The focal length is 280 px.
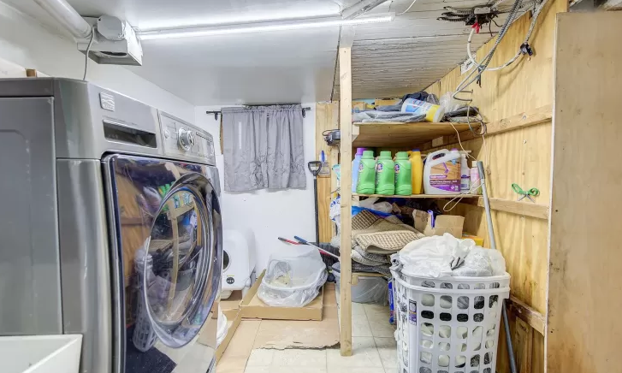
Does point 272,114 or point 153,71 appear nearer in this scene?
point 153,71

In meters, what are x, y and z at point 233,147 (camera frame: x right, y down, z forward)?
(-0.84, -0.42, 2.99)

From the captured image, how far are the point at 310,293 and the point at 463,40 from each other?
82.0 inches

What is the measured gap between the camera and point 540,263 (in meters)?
1.25

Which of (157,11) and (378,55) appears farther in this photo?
(378,55)

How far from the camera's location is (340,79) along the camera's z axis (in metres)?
1.68

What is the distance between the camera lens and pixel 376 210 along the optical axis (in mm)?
2296

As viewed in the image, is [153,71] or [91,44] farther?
[153,71]

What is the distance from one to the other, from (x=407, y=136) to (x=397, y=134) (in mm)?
156

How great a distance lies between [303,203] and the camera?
10.1 ft

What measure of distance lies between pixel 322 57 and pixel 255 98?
1137mm

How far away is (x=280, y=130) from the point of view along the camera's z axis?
9.78 feet

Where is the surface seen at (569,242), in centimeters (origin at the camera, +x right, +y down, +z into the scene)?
(100, 22, 108)

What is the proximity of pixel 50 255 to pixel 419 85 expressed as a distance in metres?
2.73

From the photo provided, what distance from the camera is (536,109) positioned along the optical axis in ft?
4.15

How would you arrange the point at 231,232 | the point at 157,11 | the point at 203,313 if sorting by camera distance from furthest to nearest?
the point at 231,232 > the point at 157,11 > the point at 203,313

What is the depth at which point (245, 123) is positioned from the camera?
299 centimetres

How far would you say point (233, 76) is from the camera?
2.18 m

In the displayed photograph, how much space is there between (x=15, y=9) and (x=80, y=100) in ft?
4.30

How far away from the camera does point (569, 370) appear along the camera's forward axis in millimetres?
1073

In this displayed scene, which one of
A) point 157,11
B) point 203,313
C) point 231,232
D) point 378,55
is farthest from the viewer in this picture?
point 231,232

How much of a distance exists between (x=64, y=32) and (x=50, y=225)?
1490mm

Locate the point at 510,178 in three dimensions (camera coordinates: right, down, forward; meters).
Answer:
(1.05, -0.04, 1.46)
